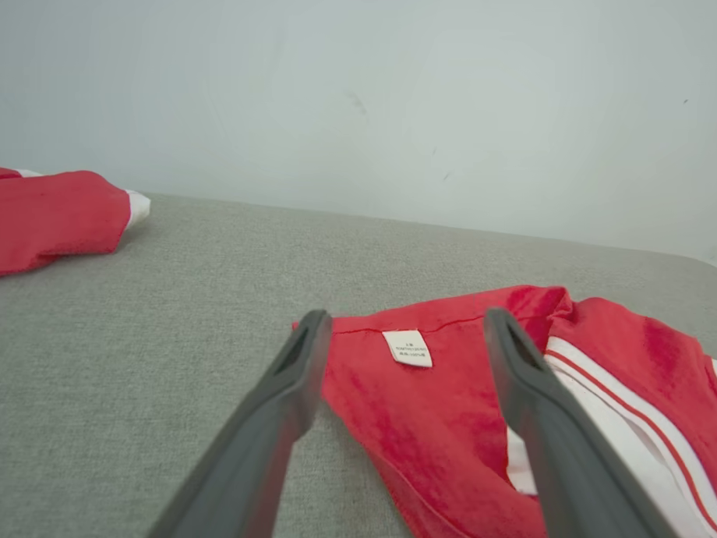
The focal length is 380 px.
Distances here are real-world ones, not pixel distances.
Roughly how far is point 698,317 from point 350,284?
1.094 ft

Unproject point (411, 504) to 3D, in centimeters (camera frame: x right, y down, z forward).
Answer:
(2.3, 10.2, 16.4)

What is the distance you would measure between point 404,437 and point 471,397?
0.055 metres

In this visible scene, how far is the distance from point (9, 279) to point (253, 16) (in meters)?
0.385

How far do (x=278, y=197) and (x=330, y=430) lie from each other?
0.460 m

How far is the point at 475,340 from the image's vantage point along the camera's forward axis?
0.254 metres

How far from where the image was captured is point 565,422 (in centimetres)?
6.4

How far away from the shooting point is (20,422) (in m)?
0.177

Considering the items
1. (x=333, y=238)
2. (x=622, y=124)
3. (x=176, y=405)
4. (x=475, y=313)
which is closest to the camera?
(x=176, y=405)

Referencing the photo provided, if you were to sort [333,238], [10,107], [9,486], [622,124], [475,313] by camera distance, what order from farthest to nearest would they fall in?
[622,124]
[10,107]
[333,238]
[475,313]
[9,486]

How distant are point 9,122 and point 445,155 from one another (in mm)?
586

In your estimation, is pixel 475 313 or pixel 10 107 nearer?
pixel 475 313

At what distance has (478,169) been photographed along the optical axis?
0.621 m

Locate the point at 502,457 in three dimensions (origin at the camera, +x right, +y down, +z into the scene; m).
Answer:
(0.073, 0.095, 0.187)

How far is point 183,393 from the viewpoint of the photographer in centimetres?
20.1

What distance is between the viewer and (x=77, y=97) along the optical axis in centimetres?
49.4

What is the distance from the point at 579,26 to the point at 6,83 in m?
0.754

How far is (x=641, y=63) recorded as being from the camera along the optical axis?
54.9 cm

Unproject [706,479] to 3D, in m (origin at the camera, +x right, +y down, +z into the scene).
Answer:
(0.172, 0.105, 0.168)

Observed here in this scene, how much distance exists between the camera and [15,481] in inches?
6.22

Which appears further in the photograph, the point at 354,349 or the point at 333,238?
the point at 333,238

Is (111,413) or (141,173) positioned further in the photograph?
(141,173)

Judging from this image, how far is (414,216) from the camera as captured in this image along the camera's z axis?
65.5cm
